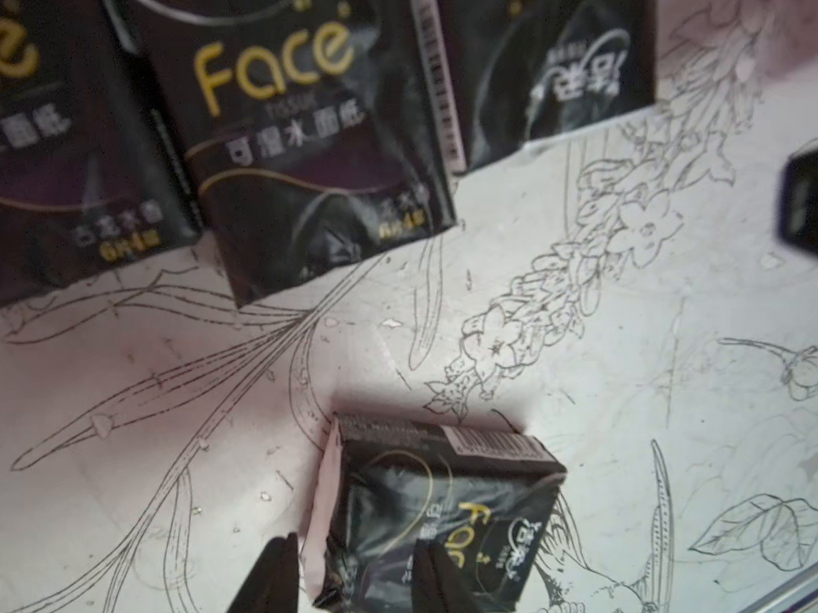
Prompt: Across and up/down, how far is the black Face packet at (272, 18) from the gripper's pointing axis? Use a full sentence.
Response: The sideways and vertical offset from the gripper's axis to the black Face packet at (272, 18) is 14 mm left and 96 mm up.

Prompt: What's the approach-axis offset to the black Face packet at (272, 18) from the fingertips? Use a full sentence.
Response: For the fingertips to be even with the black Face packet at (272, 18), the arm must advance 21 mm.

